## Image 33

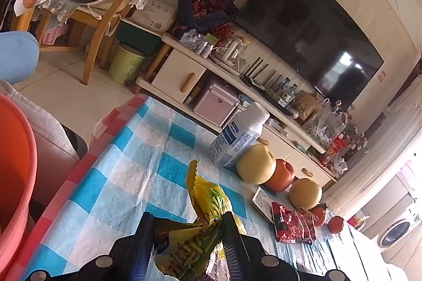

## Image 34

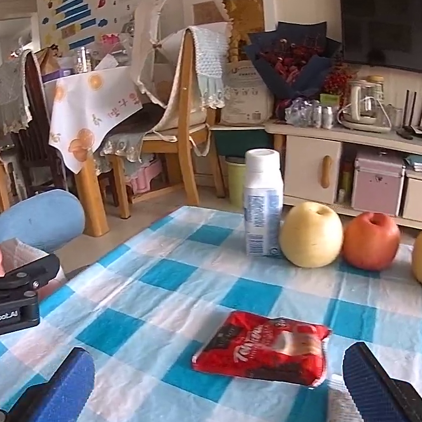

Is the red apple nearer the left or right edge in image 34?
Right.
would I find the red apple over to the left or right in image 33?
Right.
